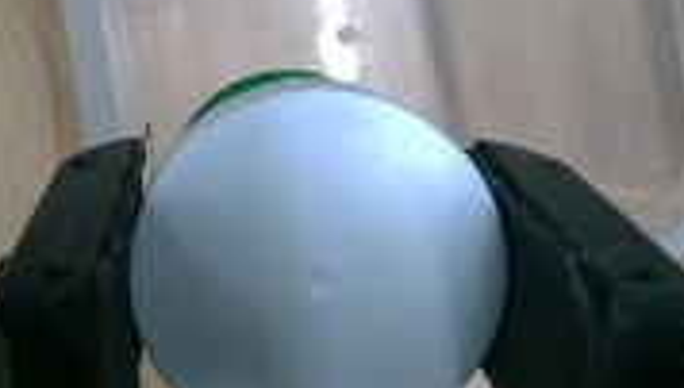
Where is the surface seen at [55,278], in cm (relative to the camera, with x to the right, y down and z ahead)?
(-2.5, 0.8, 7.2)

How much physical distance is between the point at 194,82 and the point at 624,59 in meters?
0.14

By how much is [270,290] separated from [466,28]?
201mm

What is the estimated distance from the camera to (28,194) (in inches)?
9.85

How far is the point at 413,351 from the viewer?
9.1 centimetres

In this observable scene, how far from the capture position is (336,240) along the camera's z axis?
8.8 cm

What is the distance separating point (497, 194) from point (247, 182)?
0.090 feet

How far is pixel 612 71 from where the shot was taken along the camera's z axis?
0.927ft

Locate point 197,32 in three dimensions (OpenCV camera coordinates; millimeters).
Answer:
(-45, -51, 257)

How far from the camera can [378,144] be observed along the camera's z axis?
8.7 cm

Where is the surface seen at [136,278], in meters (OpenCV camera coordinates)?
(-0.022, 0.009, 0.086)

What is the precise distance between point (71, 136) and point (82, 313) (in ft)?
0.63

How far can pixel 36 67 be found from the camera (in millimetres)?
248

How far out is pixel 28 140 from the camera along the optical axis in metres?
0.25

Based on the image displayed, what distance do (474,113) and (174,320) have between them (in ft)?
0.66

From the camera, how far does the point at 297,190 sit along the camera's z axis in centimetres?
8.6

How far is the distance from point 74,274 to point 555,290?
0.04 m

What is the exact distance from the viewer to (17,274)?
0.07 m
